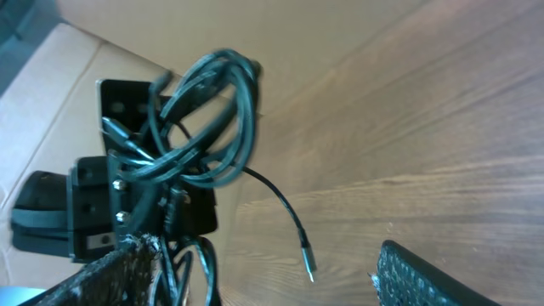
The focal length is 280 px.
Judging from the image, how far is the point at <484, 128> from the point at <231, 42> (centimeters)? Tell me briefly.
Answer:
Close to 65.5 cm.
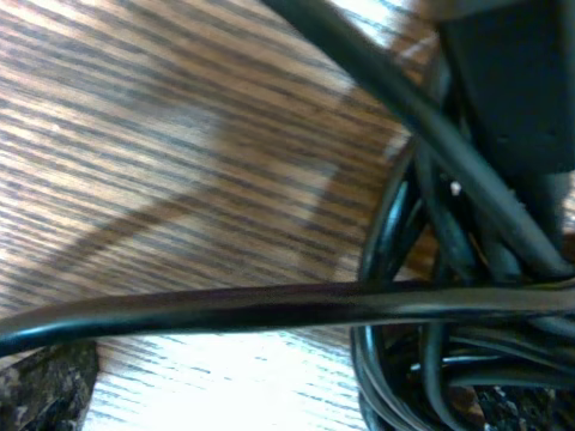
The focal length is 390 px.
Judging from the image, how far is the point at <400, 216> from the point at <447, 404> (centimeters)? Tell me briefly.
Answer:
Close to 4.5 cm.
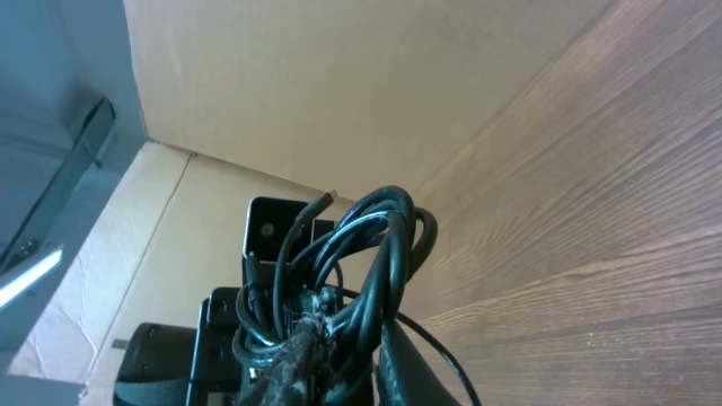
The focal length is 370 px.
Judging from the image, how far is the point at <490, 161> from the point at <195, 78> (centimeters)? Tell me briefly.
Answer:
Close to 65.7 cm.
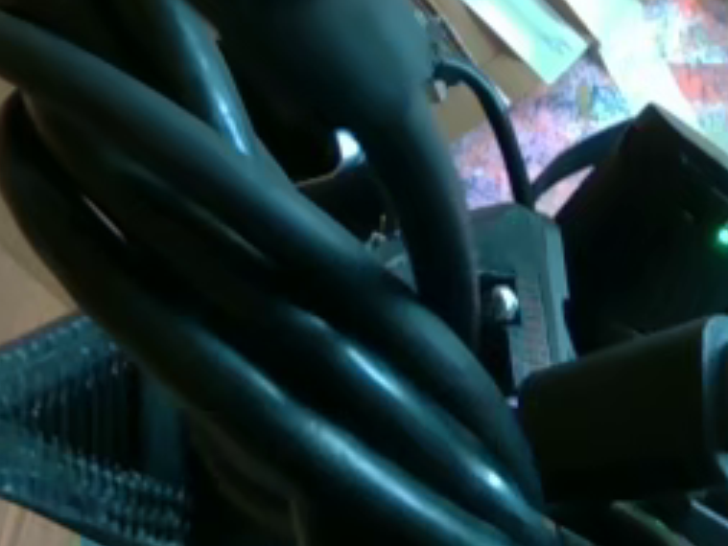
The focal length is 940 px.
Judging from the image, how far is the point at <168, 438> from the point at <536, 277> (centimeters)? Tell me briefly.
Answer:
Close to 10.1 cm.
